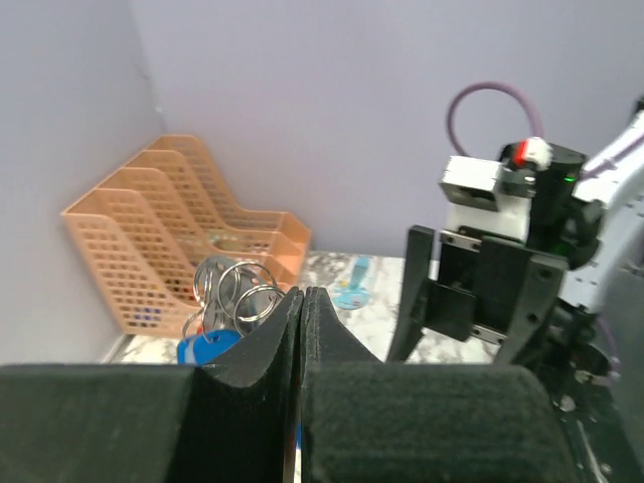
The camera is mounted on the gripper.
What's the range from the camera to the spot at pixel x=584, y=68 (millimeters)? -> 670 mm
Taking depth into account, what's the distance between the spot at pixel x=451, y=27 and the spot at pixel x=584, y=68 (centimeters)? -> 24.0 cm
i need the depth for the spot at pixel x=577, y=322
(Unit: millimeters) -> 566 mm
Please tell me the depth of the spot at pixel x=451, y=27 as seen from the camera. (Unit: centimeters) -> 66.6 cm
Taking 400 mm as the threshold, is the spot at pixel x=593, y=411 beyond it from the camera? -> yes
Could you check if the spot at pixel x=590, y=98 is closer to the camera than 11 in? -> no
